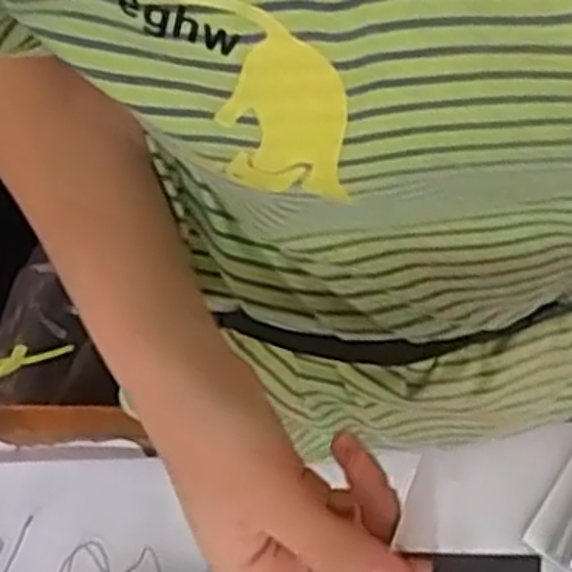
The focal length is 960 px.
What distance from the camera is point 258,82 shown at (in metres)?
0.266

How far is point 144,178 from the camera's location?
0.403 meters

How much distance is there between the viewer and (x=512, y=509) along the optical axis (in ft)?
1.935

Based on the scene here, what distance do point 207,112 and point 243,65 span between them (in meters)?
0.020

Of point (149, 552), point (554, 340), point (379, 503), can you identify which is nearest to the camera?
point (379, 503)

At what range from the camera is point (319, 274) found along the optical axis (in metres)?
0.391

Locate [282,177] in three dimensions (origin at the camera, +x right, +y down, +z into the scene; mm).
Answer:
(-1, -32, 292)

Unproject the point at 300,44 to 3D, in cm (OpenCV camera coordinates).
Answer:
(0.4, -6.3, 25.8)

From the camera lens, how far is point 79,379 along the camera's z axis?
780mm

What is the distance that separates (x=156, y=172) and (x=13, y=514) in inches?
10.24

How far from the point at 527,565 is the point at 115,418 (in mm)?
335

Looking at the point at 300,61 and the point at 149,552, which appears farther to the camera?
the point at 149,552

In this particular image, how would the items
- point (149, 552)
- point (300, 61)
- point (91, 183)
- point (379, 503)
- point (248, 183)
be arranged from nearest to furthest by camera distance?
point (300, 61)
point (248, 183)
point (379, 503)
point (91, 183)
point (149, 552)

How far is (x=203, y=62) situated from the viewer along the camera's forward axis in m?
0.265

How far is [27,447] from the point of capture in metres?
0.585

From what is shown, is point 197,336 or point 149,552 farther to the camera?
point 149,552

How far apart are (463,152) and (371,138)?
0.095ft

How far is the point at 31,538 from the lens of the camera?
22.10 inches

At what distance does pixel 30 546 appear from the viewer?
1.836 feet

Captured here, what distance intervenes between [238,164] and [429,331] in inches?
6.25

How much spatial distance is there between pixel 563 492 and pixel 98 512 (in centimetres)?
28.4

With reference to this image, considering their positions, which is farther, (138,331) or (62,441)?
(62,441)

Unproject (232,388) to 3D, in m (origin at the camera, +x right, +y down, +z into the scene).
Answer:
(-0.019, 0.037, 0.346)
